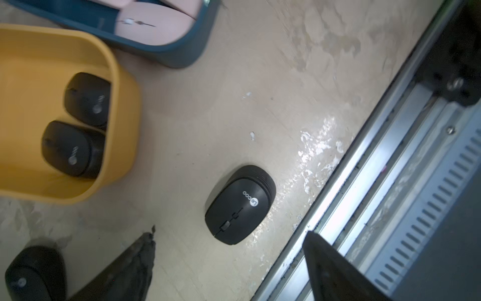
How much approach distance remains between the fingertips and the loose black mouse at (241, 206)? Roughly is fine. Reply in plain English.
=> 8 cm.
